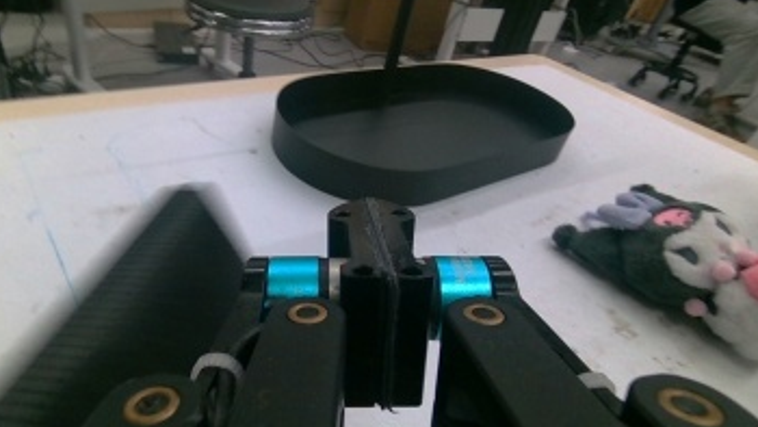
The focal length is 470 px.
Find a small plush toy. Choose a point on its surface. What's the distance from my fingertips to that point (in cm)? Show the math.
Where the fingertips would meet: pixel (365, 267), depth ≈ 11.4 cm
Small plush toy: pixel (657, 241), depth ≈ 26.6 cm
Ahead = object depth - fingertip depth = 26.6 - 11.4 = 15.2 cm
Right of the fingertips ≈ 18.0 cm
Down from the fingertips ≈ -0.4 cm
Total distance = √(ahead² + right² + down²) = √(15.2² + 18.0² + (-0.4)²) = 23.6 cm
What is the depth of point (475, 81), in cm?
49.4
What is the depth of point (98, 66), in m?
1.89
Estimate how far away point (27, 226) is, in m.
0.25
